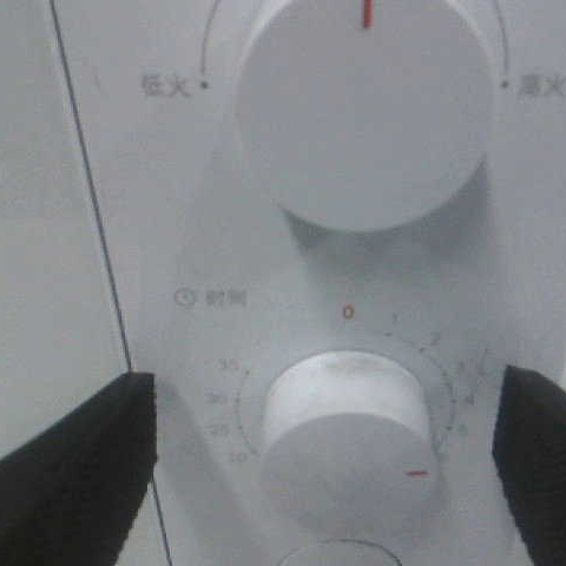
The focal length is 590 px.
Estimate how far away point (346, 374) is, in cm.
11.7
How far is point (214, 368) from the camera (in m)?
0.125
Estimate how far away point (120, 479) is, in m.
0.100
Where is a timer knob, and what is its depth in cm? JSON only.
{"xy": [346, 443], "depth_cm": 11.4}
